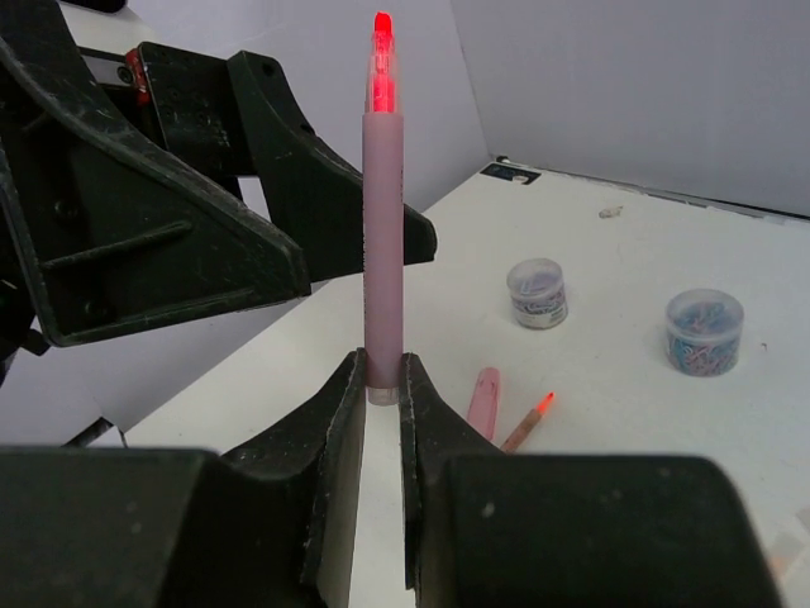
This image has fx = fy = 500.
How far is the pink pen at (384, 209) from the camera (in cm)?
14.1
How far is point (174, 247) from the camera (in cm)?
13.0
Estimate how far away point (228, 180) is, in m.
0.201
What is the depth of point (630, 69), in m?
0.597
